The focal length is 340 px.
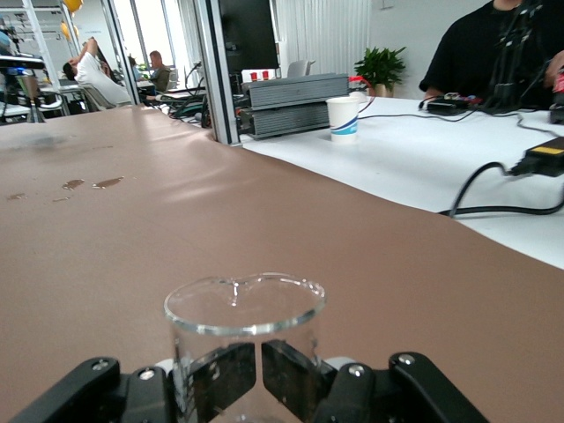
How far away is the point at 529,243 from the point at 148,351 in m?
0.336

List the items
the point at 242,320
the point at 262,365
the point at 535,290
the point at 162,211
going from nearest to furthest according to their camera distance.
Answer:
1. the point at 262,365
2. the point at 242,320
3. the point at 535,290
4. the point at 162,211

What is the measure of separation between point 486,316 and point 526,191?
0.873 feet

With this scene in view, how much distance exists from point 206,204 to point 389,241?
24.0 centimetres

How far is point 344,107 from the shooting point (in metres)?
0.669

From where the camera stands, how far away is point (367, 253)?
308 millimetres

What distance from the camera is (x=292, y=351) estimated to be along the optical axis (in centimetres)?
10.5

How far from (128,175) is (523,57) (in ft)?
2.999

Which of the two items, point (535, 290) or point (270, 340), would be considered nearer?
point (270, 340)

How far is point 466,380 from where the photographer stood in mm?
186

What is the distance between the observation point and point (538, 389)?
0.178 meters

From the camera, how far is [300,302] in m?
0.161

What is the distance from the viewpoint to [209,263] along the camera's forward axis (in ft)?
1.045

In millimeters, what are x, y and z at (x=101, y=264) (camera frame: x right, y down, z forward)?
(-179, 51, 333)

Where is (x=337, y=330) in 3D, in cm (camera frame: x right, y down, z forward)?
(3.6, 7.9, 22.9)

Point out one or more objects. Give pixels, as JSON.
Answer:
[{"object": "clear glass beaker", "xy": [244, 321]}]

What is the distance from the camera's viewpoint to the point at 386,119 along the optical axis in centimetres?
87.2
